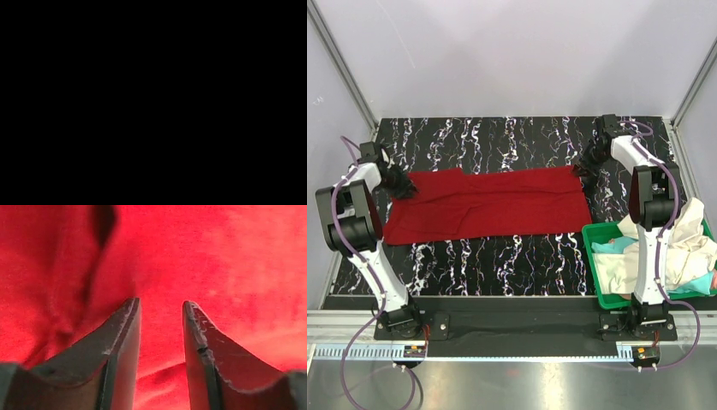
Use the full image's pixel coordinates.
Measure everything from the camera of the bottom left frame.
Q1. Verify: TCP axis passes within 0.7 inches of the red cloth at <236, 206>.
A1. no

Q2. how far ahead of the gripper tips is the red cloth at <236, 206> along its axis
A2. 1.7 inches

